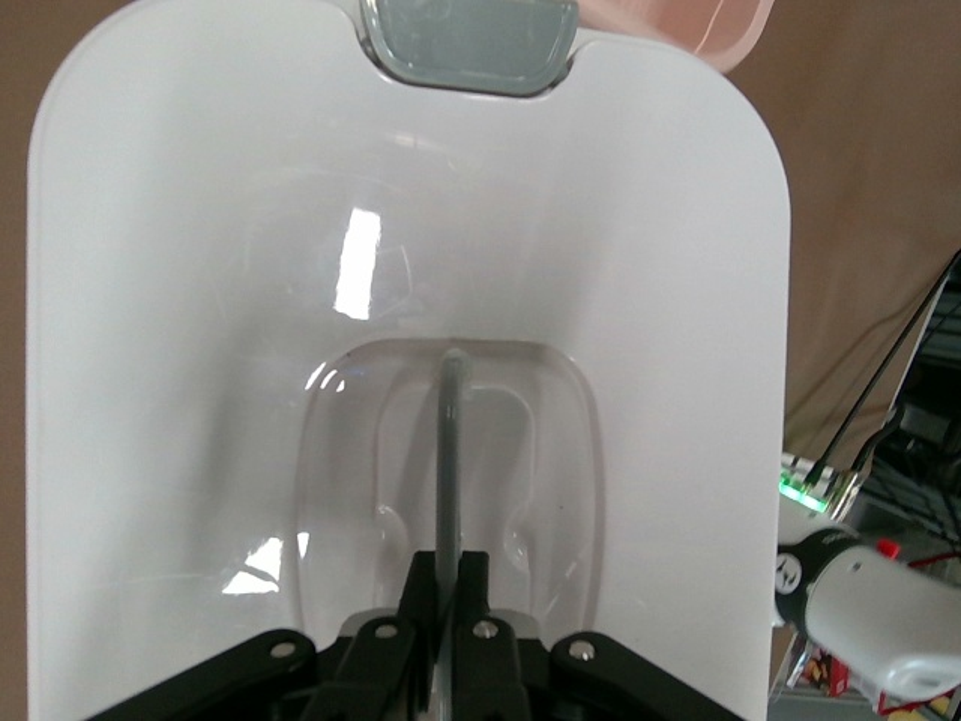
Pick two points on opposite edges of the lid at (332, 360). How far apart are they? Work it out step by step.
True size ≈ 22.7 cm
Edge pixels: (27, 360), (784, 360)
Size in pixels = 784 − 27 = 757 px
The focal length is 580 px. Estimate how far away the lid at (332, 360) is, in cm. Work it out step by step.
Depth = focal length × true size / size in pixels = 580 × 22.7 / 757 = 17.4 cm
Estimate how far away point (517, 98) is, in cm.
17.8
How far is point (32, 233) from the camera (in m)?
0.15
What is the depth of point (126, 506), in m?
0.17
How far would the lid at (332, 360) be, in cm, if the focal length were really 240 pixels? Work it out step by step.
Depth = focal length × true size / size in pixels = 240 × 22.7 / 757 = 7.2 cm
